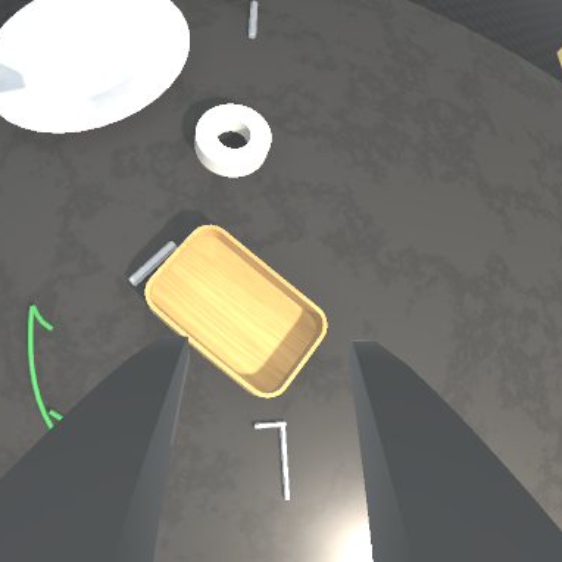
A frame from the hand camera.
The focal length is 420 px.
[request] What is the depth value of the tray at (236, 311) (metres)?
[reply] That's 0.348 metres.
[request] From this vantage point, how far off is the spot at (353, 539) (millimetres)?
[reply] Its depth is about 325 millimetres.
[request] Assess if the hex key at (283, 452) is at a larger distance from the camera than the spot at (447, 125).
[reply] nope
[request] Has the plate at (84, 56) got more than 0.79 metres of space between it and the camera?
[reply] nope
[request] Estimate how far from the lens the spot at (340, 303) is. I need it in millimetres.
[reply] The depth is 374 millimetres.
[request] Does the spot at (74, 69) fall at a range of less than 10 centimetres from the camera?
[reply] nope
